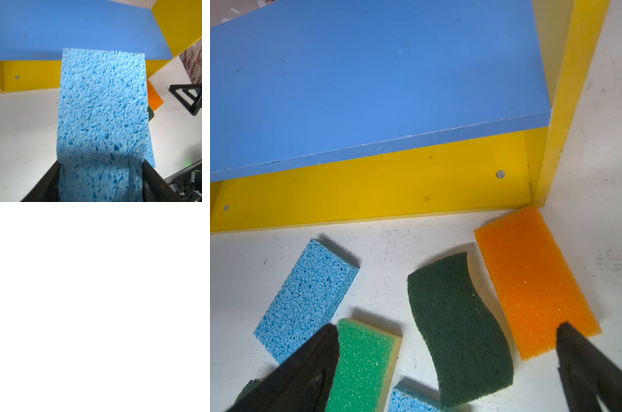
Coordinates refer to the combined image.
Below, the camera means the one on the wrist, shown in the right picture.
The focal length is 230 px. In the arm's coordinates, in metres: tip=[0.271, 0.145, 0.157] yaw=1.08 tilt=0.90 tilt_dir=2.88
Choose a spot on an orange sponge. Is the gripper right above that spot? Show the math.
Orange sponge: pixel (533, 282)
Where the gripper would land: (483, 318)
Error right in the image ~ 0.046 m
Error up in the image ~ 0.028 m
Image right, in the arm's axes = (cos(yaw), sin(yaw)) = (cos(1.08), sin(1.08)) = (0.471, 0.882)
Image up, in the arm's axes = (-sin(yaw), cos(yaw)) = (-0.882, 0.471)
Move = error right * image right + error up * image up = 0.046 * (0.471, 0.882) + 0.028 * (-0.882, 0.471) = (-0.003, 0.054) m
Goal = tip + move = (0.271, 0.145) + (-0.003, 0.054) = (0.268, 0.199) m
Distance to move = sqrt((-0.003)**2 + 0.054**2) = 0.054 m
Lined up (within 0.02 m)? 0.054 >= 0.02, so no
